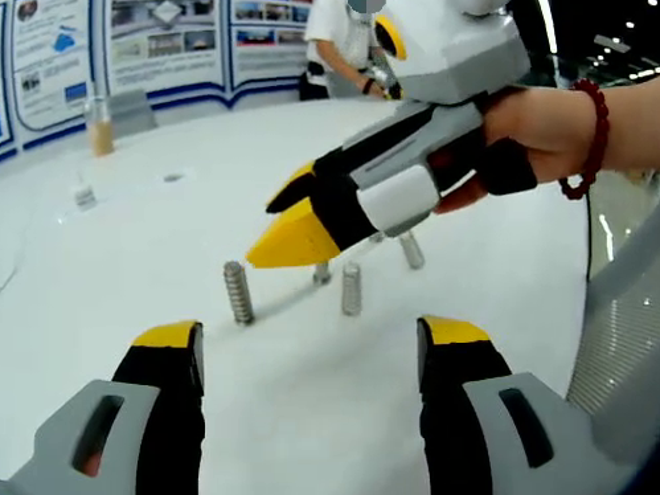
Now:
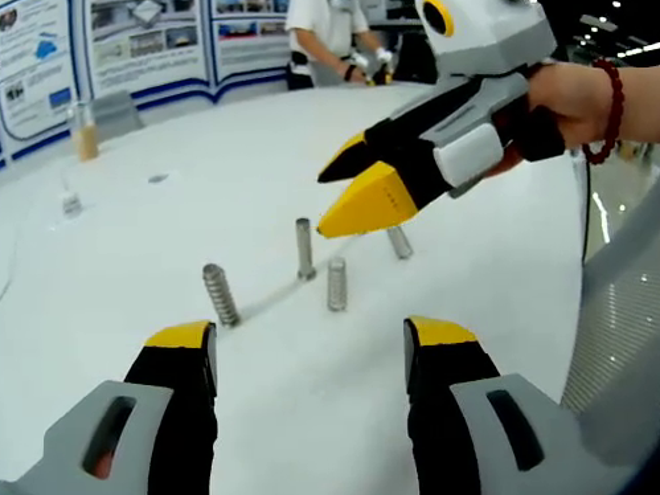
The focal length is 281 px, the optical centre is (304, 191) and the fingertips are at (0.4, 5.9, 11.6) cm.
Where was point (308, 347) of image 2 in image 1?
[322, 347]
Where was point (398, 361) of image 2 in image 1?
[411, 361]
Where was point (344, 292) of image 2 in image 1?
[358, 297]
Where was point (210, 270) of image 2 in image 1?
[232, 267]
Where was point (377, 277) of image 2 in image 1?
[390, 284]
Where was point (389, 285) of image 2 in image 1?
[402, 292]
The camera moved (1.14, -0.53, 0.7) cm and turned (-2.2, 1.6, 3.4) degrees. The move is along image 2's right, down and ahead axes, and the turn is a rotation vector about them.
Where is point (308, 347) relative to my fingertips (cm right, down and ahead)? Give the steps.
Same point in image 1: (322, 347)
Lens distortion: too large to triangulate
Depth by eye ≈ 17.7 cm
Right of the camera ≈ 0.3 cm
Down from the camera ≈ 11.1 cm
Offset = (right, down, depth) - fingertips = (0.3, 11.1, 17.7) - (0.4, 5.9, 11.6) = (-0.1, 5.2, 6.1) cm
If I closed now, would that point be between the fingertips? no
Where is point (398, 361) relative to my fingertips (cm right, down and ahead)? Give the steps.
Same point in image 1: (411, 361)
Lens distortion: too large to triangulate
Depth by eye ≈ 15.8 cm
Right of the camera ≈ 6.4 cm
Down from the camera ≈ 11.6 cm
Offset = (right, down, depth) - fingertips = (6.4, 11.6, 15.8) - (0.4, 5.9, 11.6) = (6.0, 5.7, 4.2) cm
If I closed now, would that point be between the fingertips? no
